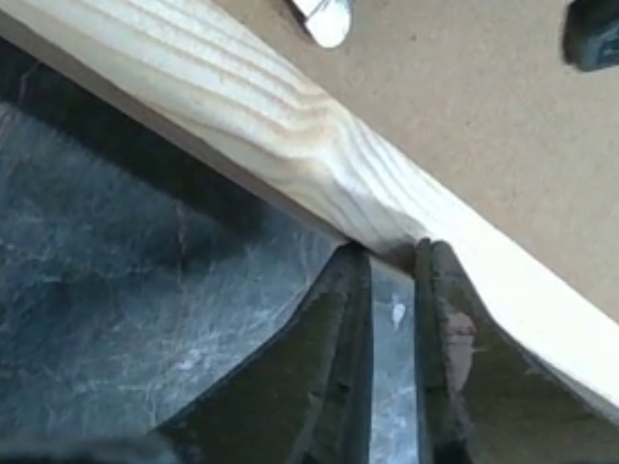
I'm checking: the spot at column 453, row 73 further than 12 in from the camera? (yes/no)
no
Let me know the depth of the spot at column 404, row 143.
roughly 6.0 in
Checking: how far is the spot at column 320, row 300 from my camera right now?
roughly 4.6 in
